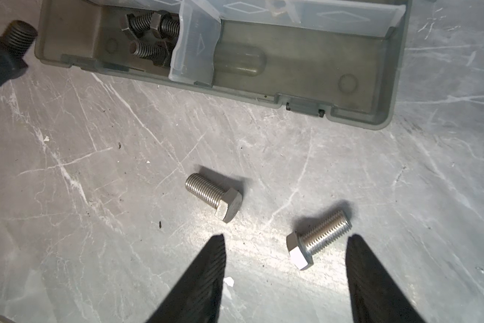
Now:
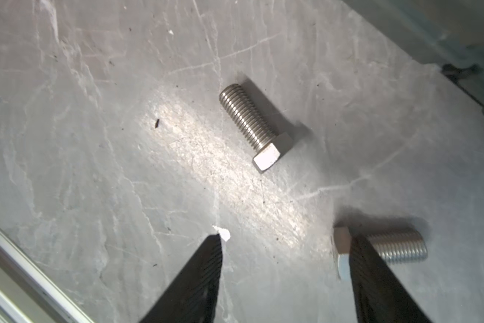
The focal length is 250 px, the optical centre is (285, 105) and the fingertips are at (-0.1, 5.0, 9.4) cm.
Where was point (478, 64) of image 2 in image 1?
[287, 100]
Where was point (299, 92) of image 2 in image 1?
[233, 158]
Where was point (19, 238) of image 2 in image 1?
out of view
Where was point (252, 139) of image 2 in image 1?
[212, 203]
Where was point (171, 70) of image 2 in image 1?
[156, 185]
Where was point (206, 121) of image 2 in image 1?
[188, 206]
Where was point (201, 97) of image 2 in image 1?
[179, 192]
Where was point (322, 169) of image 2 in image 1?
[268, 200]
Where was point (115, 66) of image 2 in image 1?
[124, 200]
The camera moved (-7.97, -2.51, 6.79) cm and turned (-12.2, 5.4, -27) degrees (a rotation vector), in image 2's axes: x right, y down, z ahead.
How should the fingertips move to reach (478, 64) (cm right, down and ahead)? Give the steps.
Match in image 1: (287, 100)
Lens distortion: small
Corrected for the turn = (287, 100) rotated by (12.2, -5.4, 27) degrees = (279, 44)
Shift in x = 279 - 478 = -199 px
Pixels from centre = 279 - 285 = -6 px
Depth = (focal length * move right - pixels from centre * move ahead) / shift = (250 * (-7.97) - (-6) * 6.79) / (-199) = (-1992.5 - (-40.74)) / (-199) = -1951.76 / (-199) = 9.8 cm
Right of the camera = (x - centre x) * depth / focal length = (478 - 285) * 9.8 / 250 = 7.6 cm
Down from the camera = (y - centre y) * depth / focal length = (64 - 105) * 9.8 / 250 = -1.6 cm
From the fingertips = (right, down, depth) - fingertips = (7.6, -1.6, 9.8) - (-0.1, 5.0, 9.4) = (7.7, -6.6, 0.4) cm
Between the fingers? no
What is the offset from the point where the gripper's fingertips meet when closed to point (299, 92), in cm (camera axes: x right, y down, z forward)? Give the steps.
Match in image 1: (233, 158)
Lens distortion: small
Corrected for the turn = (233, 158) rotated by (12.2, -5.4, 27) degrees = (203, 71)
Shift in x = 203 - 299 = -96 px
Pixels from centre = 203 - 285 = -82 px
Depth = (focal length * move right - pixels from centre * move ahead) / shift = (250 * (-7.97) - (-82) * 6.79) / (-96) = (-1992.5 - (-556.78)) / (-96) = -1435.72 / (-96) = 15.0 cm
Right of the camera = (x - centre x) * depth / focal length = (299 - 285) * 15.0 / 250 = 0.8 cm
Down from the camera = (y - centre y) * depth / focal length = (92 - 105) * 15.0 / 250 = -0.8 cm
From the fingertips = (right, down, depth) - fingertips = (0.8, -0.8, 15.0) - (-0.1, 5.0, 9.4) = (0.9, -5.8, 5.6) cm
Between the fingers? no
